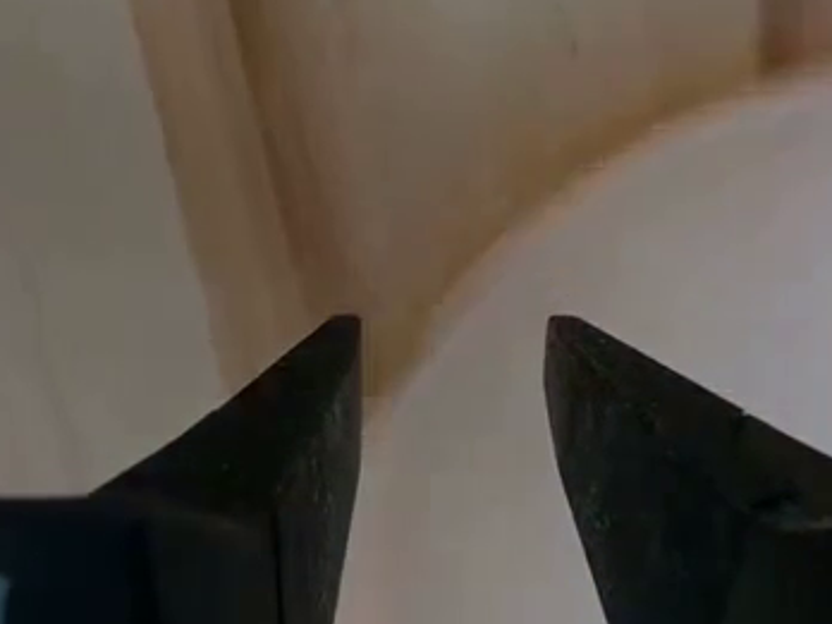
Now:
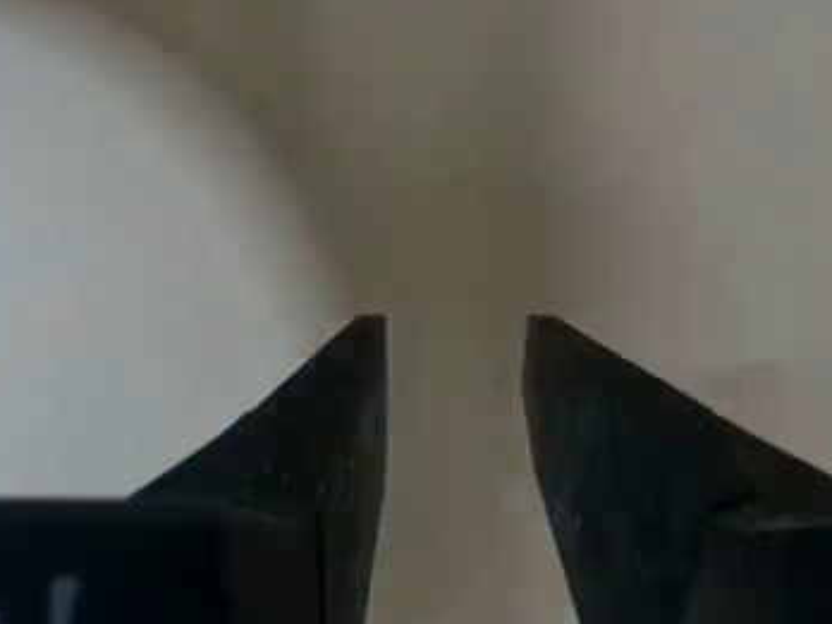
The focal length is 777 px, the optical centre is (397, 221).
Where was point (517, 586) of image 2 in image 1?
out of view
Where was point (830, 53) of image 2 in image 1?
out of view
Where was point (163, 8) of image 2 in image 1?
out of view
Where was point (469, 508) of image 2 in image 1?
out of view
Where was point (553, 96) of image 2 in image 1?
out of view
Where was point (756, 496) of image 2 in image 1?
on the gripper
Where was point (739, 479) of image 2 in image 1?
on the gripper
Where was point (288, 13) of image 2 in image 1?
out of view
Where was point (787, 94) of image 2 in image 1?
out of view
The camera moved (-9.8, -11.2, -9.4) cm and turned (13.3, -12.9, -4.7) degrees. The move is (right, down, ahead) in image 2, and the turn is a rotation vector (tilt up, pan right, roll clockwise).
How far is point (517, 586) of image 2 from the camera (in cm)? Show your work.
In image 1: out of view, so can't triangulate
Estimated depth ≈ 21.7 cm
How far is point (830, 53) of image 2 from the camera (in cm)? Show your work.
In image 1: out of view, so can't triangulate
Estimated depth ≈ 19.4 cm
